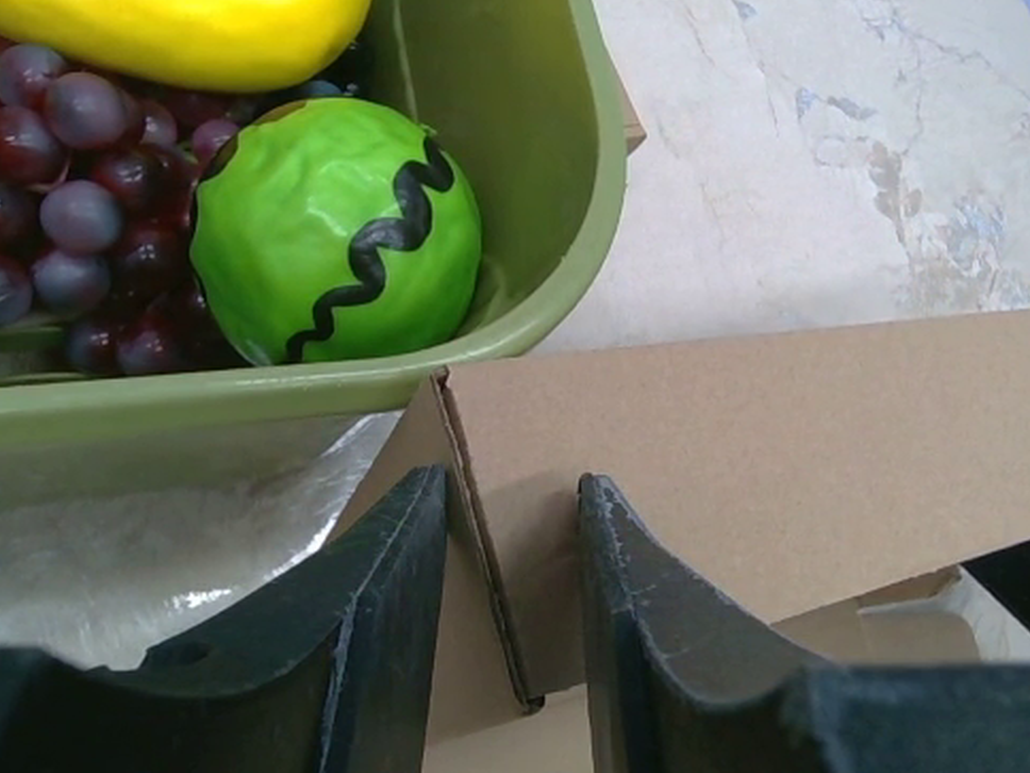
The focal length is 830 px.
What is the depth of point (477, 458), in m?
0.144
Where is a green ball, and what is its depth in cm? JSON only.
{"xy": [337, 237], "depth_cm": 20.5}
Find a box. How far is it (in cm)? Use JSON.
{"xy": [820, 467], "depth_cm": 17.1}
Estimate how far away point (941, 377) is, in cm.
20.0
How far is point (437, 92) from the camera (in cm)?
28.3
